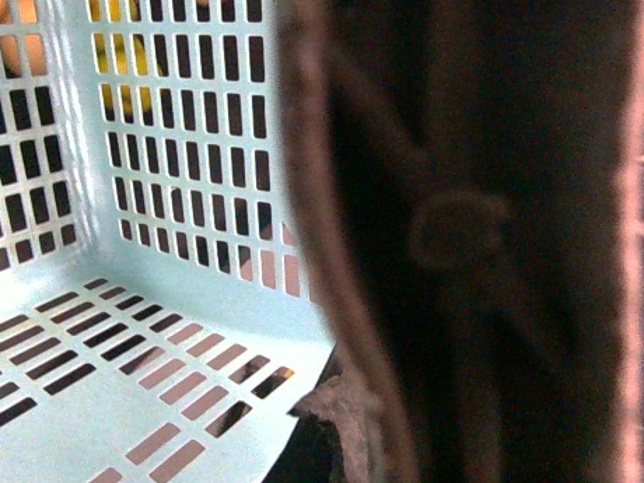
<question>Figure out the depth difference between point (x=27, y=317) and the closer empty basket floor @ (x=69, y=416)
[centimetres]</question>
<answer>About 6.4 cm.</answer>
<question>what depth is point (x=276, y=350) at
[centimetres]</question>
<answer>About 28.3 cm.</answer>
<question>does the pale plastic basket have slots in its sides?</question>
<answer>yes, its sides are covered in rows of slots.</answer>
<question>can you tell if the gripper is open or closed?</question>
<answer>no, it's not clear, since a big blurry dark object blocks much of the view.</answer>
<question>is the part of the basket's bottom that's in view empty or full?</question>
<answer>the part of the bottom that's in view looks empty, apart from the dark thing at its edge.</answer>
